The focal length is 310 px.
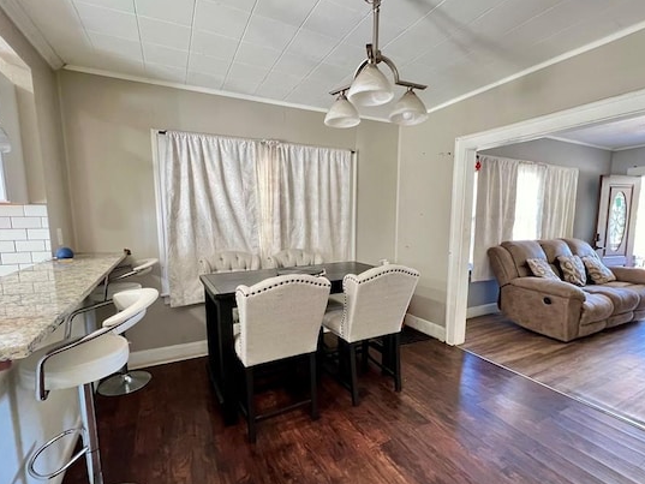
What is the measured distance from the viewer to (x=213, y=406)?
2.22 m

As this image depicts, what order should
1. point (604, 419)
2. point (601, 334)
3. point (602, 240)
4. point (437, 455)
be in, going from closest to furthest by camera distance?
point (437, 455) → point (604, 419) → point (601, 334) → point (602, 240)

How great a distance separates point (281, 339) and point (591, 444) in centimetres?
197

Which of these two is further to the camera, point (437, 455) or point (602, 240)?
point (602, 240)

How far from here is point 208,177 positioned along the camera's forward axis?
3.02 meters

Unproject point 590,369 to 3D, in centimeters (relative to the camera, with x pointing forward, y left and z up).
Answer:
(277, -239, -115)

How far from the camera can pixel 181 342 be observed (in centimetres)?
300

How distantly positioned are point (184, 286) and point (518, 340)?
11.8 feet

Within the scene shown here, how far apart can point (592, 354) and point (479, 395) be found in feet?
5.37

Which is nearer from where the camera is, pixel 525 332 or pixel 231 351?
pixel 231 351

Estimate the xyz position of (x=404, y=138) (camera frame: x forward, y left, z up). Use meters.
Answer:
(3.79, -0.96, 1.21)

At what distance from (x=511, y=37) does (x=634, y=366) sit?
3.02 m

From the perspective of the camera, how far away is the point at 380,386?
2.49 meters

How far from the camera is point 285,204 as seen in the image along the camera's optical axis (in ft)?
11.0

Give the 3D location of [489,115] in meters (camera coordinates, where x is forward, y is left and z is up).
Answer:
(2.85, -1.48, 1.11)

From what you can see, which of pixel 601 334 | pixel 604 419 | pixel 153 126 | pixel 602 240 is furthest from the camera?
pixel 602 240

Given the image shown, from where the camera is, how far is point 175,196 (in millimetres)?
2908

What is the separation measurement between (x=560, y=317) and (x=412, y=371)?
1870 millimetres

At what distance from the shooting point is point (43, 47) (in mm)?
2202

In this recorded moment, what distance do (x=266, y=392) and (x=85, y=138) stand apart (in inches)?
99.7

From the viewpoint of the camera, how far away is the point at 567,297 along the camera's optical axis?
328 cm

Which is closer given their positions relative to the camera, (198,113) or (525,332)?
(198,113)

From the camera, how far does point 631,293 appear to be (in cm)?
373
